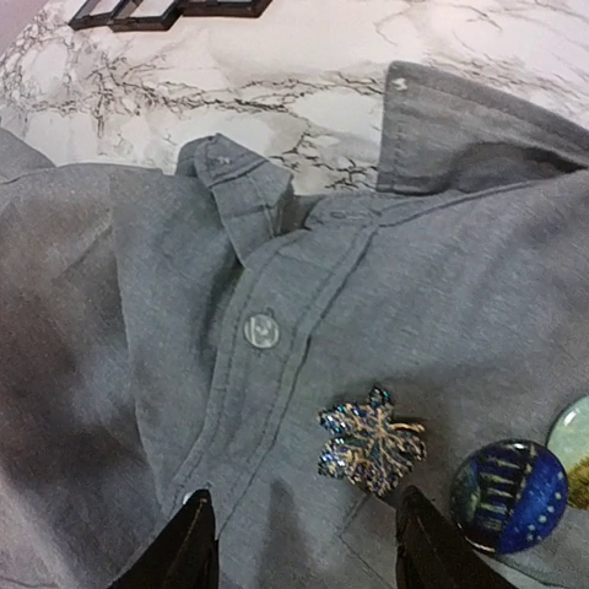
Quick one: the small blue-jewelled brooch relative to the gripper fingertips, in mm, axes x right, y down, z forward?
25, 4, 48
